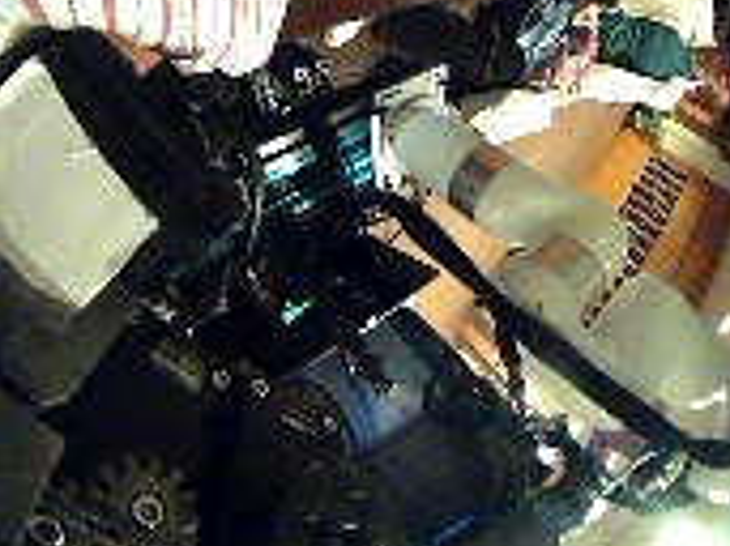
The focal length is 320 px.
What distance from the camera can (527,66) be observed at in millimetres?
648

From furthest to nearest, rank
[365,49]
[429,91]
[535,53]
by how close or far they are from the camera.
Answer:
[365,49], [535,53], [429,91]

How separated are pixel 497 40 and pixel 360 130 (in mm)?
563

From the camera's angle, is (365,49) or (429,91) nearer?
(429,91)

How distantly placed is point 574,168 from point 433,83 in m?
4.66

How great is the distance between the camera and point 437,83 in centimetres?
38.7

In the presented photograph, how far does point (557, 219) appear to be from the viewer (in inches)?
11.56

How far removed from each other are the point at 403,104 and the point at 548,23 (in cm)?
58.6

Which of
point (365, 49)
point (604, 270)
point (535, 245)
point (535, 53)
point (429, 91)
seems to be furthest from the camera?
point (365, 49)

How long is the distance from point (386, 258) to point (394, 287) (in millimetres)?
75

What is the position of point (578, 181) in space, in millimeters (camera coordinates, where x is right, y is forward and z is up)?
(3419, 4514, 1172)

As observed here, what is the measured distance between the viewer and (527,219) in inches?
12.40

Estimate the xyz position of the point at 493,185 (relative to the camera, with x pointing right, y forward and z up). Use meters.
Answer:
(0.138, 0.328, 0.085)

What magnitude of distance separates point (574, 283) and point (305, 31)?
0.31 metres

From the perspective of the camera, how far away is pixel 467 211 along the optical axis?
363 millimetres

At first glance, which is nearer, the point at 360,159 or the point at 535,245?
the point at 535,245

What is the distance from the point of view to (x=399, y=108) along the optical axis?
382 mm

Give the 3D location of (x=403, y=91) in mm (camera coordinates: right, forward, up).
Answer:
(53, 367, 226)

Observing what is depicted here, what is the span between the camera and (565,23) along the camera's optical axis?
57.3 cm

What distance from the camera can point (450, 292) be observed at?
151.31 inches

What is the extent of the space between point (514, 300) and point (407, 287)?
0.15 meters

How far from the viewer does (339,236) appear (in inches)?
20.63

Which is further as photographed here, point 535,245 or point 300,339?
point 300,339
